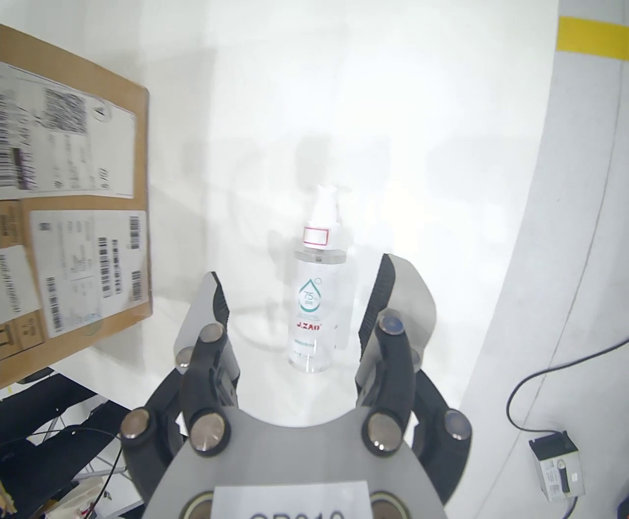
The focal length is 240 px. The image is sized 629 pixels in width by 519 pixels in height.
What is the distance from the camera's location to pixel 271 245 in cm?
20.6

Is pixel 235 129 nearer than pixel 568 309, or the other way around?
pixel 235 129

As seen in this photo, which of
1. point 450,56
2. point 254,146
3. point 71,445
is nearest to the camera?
point 450,56

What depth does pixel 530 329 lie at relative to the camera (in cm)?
64.6

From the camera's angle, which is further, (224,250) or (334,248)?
(224,250)

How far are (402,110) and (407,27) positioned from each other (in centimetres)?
5.3

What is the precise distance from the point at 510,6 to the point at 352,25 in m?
0.100

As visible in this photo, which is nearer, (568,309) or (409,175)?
(409,175)

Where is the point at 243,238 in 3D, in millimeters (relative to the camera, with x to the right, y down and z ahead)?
(-60, -11, 212)

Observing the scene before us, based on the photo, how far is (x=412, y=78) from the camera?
15.3cm

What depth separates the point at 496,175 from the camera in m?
0.151

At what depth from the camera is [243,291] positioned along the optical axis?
22.4cm

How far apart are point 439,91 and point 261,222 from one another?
0.523 ft

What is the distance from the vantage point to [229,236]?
0.216 m

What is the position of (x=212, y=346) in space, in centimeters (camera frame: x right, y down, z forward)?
(-3.4, 3.3, 8.0)

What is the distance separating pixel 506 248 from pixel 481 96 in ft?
0.333

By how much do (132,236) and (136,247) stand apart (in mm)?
12

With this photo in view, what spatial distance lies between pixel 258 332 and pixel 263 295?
0.040m

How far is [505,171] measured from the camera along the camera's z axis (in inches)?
5.85

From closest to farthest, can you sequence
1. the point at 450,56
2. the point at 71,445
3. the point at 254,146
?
the point at 450,56 → the point at 254,146 → the point at 71,445

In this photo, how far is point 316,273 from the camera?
0.526 ft

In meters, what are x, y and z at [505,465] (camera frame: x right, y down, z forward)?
(0.675, 0.744, 0.738)

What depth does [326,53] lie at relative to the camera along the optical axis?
0.163 metres
